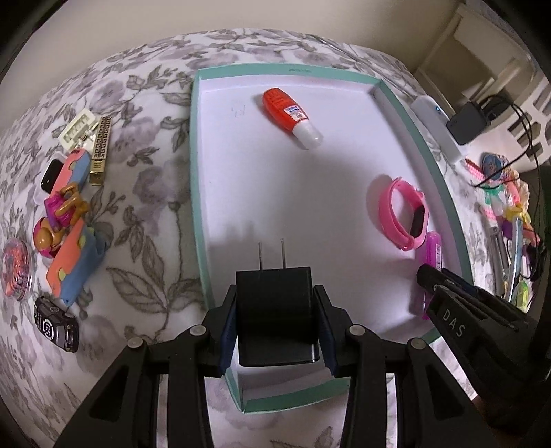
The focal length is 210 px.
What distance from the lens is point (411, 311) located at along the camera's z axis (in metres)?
0.15

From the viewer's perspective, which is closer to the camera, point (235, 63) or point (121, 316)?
point (121, 316)

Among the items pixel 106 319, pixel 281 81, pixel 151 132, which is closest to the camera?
pixel 106 319

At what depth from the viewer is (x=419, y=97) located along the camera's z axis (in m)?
0.21

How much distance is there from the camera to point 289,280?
0.11 metres

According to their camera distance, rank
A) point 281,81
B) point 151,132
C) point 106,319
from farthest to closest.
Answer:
point 281,81
point 151,132
point 106,319

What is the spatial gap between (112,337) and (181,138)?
0.18 metres

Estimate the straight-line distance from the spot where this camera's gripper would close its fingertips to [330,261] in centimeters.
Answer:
5.0

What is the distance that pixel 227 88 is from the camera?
0.615 ft

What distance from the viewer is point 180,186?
156 millimetres

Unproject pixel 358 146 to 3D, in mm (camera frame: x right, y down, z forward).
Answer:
(84, -91, 187)

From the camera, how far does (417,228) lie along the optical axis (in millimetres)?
155

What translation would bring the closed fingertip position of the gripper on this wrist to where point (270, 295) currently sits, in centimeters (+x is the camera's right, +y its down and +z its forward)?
(-0.2, -0.6, -2.8)

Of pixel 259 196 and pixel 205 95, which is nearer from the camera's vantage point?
pixel 259 196

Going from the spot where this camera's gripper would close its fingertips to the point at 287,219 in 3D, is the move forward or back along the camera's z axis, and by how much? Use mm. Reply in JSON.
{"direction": "forward", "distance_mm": 27}

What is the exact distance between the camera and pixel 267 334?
96 millimetres

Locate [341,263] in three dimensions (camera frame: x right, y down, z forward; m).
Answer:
(0.050, 0.020, 0.154)

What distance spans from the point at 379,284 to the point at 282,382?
0.11 m

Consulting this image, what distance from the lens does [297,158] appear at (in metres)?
0.17

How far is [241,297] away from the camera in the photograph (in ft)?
0.33

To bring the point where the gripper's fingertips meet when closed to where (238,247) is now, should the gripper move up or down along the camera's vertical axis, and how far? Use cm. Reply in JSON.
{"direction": "up", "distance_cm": 2.7}

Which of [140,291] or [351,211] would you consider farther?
[351,211]

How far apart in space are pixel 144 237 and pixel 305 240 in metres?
0.12

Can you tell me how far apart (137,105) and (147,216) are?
15.2cm

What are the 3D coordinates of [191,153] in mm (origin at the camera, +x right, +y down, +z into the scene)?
(-57, -58, 131)

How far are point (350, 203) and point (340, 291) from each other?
0.238ft

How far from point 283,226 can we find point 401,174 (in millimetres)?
143
